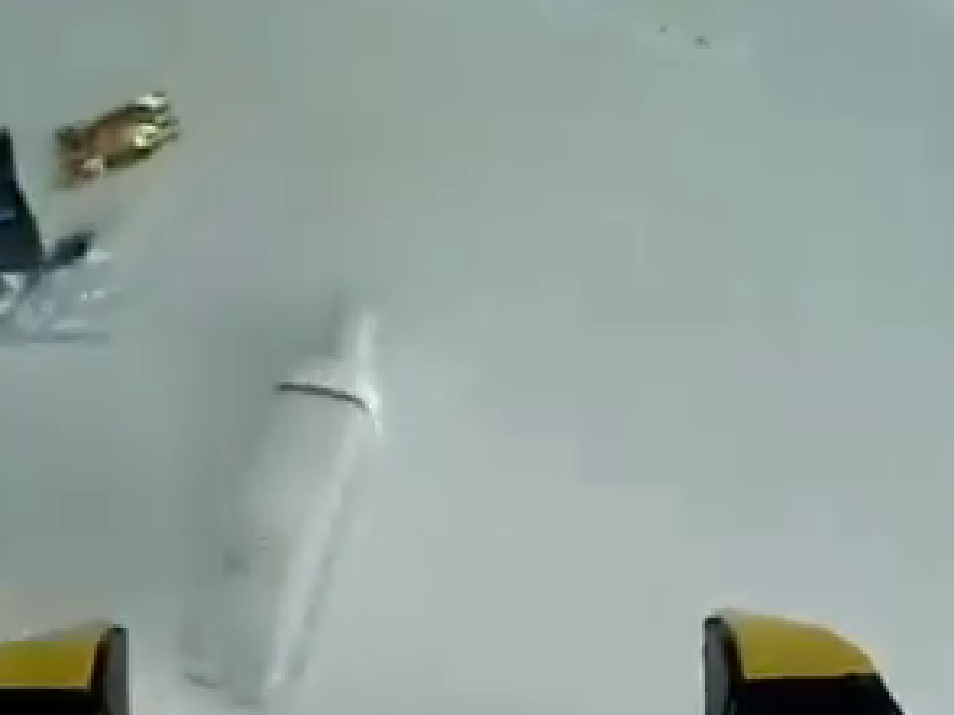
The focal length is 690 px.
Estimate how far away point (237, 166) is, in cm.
29.7
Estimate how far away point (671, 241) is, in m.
0.250
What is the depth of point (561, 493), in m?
0.191
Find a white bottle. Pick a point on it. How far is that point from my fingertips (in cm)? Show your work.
Where the fingertips would meet: pixel (469, 615), depth ≈ 12.8 cm
White bottle: pixel (247, 629), depth ≈ 14.4 cm
Forward = object depth - fingertip depth = 14.4 - 12.8 = 1.6 cm
Right of the fingertips ≈ -4.9 cm
Down from the fingertips ≈ 1.2 cm
Total distance = sqrt(forward^2 + right^2 + down^2) = sqrt(1.6^2 + (-4.9)^2 + 1.2^2) = 5.3 cm
